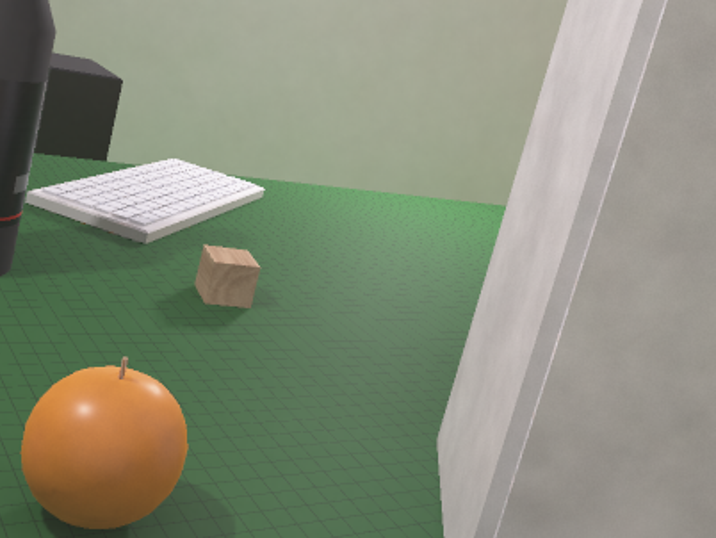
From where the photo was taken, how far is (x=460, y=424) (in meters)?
0.54

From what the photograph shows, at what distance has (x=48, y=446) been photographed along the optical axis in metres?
0.40

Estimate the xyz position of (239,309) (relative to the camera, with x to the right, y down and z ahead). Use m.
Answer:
(-0.097, 0.032, 0.740)

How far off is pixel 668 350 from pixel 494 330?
123 mm

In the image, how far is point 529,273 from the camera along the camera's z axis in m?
0.45

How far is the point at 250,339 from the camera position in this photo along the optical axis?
68.8cm

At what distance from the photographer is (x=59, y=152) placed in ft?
6.00

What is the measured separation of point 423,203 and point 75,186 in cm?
58.1

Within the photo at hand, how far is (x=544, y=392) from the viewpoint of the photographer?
1.331ft

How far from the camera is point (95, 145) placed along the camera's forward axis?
6.109 ft

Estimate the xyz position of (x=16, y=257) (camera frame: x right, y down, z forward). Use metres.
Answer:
(-0.273, -0.010, 0.720)

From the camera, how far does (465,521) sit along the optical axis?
18.01 inches
